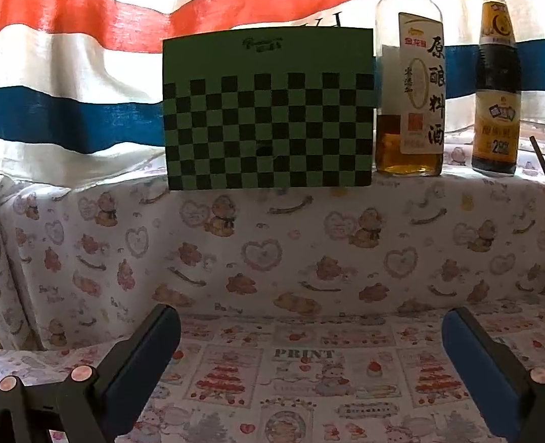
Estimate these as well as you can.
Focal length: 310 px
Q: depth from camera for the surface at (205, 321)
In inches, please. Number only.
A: 12
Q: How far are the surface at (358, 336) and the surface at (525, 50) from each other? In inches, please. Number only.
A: 15
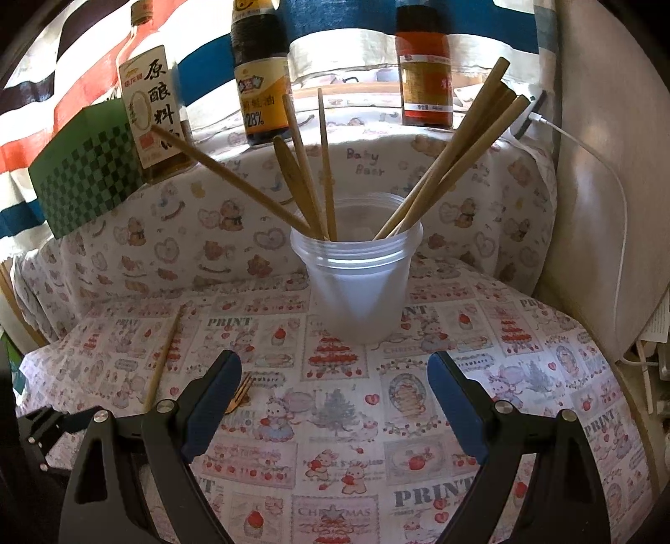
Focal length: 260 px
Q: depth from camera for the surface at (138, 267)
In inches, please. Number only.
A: 11
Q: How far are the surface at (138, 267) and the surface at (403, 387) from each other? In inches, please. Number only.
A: 14
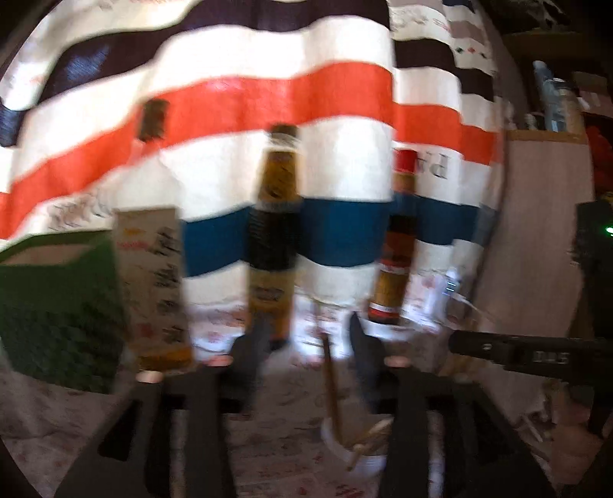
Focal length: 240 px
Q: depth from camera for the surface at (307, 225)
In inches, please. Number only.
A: 9
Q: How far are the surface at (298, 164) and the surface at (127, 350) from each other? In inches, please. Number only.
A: 11
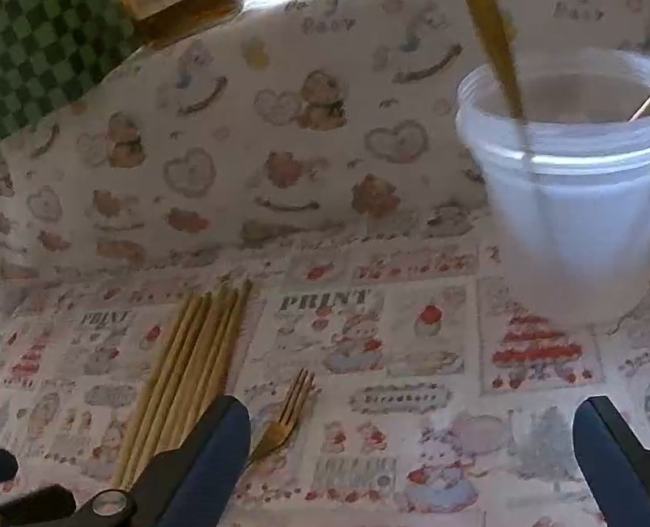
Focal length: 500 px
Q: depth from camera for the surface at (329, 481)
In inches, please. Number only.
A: 7
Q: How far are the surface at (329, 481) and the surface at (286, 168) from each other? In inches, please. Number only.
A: 7
